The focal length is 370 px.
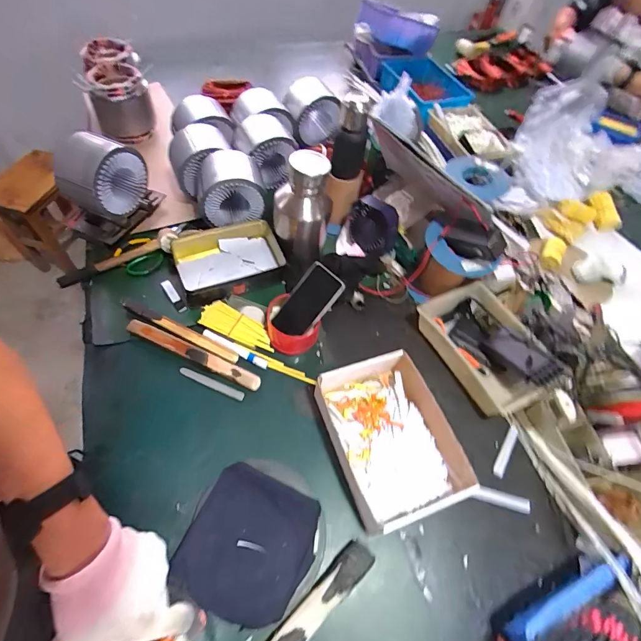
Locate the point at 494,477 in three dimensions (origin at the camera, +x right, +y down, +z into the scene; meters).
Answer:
(0.293, 0.266, 0.664)

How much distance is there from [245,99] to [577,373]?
3.408 feet

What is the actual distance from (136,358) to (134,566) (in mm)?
403

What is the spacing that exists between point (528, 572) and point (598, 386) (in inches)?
12.64

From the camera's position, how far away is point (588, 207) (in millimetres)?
1011

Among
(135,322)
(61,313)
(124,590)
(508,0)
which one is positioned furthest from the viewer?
(508,0)

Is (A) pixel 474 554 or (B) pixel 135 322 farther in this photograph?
(B) pixel 135 322

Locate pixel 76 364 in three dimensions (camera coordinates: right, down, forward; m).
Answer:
(-1.067, 0.188, 1.556)

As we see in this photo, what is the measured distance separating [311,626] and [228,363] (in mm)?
401

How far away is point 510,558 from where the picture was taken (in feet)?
1.972

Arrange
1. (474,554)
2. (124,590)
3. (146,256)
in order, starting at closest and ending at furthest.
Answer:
(124,590) < (474,554) < (146,256)

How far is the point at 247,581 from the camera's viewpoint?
1.747ft

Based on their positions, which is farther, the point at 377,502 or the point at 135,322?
the point at 135,322

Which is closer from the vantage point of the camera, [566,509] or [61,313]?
[566,509]

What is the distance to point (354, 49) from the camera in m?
1.320

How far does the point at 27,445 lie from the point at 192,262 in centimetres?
51.5

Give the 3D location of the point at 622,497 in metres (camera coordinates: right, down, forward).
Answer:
(0.467, 0.273, 0.622)

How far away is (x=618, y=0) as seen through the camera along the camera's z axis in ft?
4.289

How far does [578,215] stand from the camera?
1.010m

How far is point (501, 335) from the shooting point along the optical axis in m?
0.768

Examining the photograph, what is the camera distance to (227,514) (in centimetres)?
56.0

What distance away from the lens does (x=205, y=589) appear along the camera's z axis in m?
0.521

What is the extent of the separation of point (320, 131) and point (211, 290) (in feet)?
2.064
